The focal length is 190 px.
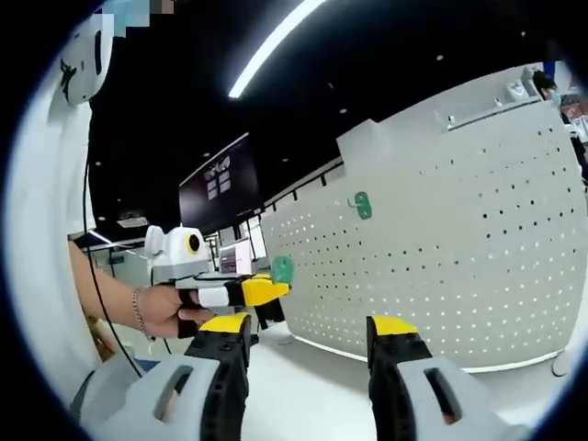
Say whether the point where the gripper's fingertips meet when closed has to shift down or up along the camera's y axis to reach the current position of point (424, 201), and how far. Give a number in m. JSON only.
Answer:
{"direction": "up", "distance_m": 0.087}

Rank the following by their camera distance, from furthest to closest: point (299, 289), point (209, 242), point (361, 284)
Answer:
point (209, 242), point (299, 289), point (361, 284)

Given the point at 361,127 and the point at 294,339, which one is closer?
the point at 294,339

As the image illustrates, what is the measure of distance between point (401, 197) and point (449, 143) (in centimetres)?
10.9

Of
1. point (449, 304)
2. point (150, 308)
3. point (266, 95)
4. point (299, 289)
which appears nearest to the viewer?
point (150, 308)

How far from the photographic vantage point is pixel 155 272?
0.606 feet

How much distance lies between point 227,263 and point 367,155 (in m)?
2.617

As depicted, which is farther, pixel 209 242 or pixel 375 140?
pixel 209 242

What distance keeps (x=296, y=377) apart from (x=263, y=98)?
109.95 inches

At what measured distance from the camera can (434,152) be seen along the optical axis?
0.672 feet

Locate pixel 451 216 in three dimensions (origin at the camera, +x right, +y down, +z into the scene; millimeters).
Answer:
(189, -12, 200)

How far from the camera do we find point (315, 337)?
0.444 meters

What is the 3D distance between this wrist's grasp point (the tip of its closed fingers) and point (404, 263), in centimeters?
19.1

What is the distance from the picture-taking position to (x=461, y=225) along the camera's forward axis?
190 millimetres

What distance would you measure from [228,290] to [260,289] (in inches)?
1.37

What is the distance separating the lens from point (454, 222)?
198mm

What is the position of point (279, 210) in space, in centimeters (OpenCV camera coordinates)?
(-6.4, -3.6, 48.2)

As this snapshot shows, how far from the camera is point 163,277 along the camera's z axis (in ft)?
0.601

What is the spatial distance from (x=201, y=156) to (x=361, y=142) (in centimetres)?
265.0

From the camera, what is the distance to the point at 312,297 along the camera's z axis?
429 mm

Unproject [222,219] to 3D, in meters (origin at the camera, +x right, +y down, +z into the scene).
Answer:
(-0.358, -0.027, 0.789)

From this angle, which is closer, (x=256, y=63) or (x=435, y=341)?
(x=435, y=341)

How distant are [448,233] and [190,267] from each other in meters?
0.335

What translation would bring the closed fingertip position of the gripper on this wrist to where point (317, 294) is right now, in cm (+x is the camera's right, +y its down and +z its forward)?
(1.5, 10.0, 28.8)

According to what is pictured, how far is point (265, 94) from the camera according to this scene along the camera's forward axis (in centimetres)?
209.6

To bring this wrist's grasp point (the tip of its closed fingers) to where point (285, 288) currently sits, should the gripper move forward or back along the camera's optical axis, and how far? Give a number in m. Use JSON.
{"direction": "forward", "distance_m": 0.068}

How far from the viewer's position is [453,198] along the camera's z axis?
0.641 feet
